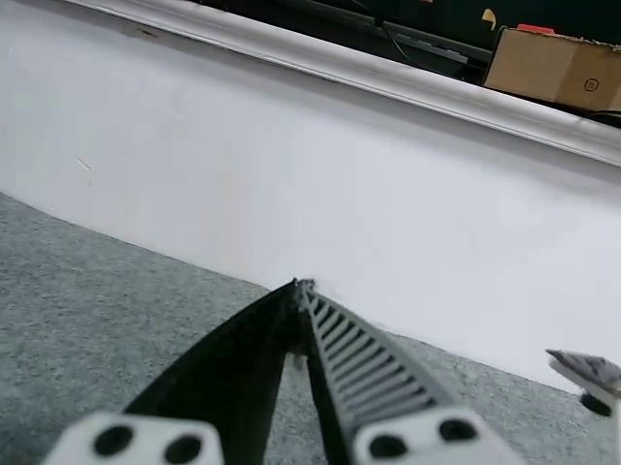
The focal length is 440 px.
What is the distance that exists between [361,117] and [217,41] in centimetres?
14.9

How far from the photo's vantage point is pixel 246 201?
1.508 ft

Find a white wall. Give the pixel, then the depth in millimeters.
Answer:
[319, 183], 444 millimeters

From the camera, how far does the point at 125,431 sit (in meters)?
0.077

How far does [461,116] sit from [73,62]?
15.00 inches

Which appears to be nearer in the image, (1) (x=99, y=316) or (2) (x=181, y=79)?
(1) (x=99, y=316)

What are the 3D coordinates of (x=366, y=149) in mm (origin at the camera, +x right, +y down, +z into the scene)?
(56, -83, 428)

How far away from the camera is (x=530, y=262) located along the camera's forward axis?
0.438 m

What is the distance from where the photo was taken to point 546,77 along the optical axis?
0.374 meters

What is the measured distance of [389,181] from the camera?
1.425 feet

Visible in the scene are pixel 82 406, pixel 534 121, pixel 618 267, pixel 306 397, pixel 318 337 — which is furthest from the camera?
pixel 618 267

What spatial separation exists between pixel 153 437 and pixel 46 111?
1.594 ft

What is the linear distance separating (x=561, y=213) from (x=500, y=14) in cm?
22.0

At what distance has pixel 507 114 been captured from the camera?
1.250 ft

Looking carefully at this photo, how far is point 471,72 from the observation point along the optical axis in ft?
1.473

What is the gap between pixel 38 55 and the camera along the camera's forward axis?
443mm

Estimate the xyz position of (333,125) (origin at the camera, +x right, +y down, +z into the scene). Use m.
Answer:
(0.023, -0.106, 0.425)

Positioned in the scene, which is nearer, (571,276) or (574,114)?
(574,114)
